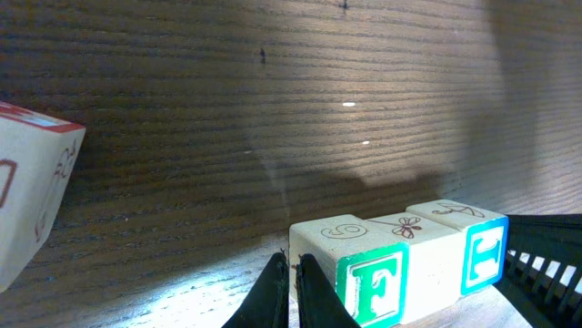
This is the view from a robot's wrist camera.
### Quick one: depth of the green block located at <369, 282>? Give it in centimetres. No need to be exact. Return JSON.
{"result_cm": 9}

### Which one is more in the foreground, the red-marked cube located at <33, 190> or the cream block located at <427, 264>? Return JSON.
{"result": "red-marked cube"}

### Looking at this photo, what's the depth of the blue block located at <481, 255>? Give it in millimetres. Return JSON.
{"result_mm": 120}

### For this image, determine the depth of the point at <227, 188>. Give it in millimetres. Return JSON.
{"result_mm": 97}

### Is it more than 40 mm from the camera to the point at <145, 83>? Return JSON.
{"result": true}

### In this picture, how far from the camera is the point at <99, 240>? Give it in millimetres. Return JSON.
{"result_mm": 82}

